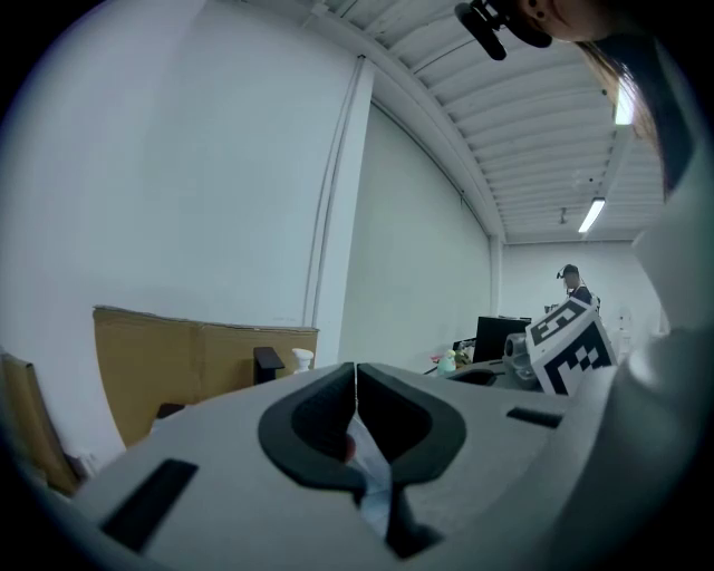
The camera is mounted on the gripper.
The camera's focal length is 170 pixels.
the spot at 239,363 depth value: 34.4 cm.
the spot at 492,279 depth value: 322.5 cm.
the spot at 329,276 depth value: 51.3 cm.
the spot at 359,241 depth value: 85.5 cm.
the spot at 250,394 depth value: 6.2 cm.
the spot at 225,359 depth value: 32.6 cm.
